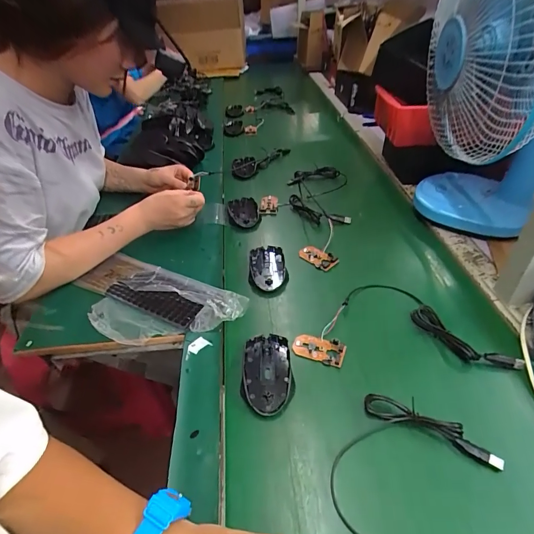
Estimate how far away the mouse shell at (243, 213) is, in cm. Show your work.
Endpoints: (227, 213), (259, 213)
True size ≈ 6.8 cm
Size in the image = 259 − 227 = 32 px
Focal length ≈ 360 px
Depth = focal length × true size / size in the image = 360 × 6.8 / 32 = 76.5 cm
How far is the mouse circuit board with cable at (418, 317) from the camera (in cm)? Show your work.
Endpoints: (296, 354), (520, 359)
True size ≈ 31.9 cm
Size in the image = √((520 − 296)² + (359 − 354)²) = 224 px
Depth = focal length × true size / size in the image = 360 × 31.9 / 224 = 51.3 cm
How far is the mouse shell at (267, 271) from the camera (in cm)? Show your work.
Endpoints: (268, 245), (268, 292)
True size ≈ 8.2 cm
Size in the image = 292 − 245 = 47 px
Depth = focal length × true size / size in the image = 360 × 8.2 / 47 = 62.8 cm
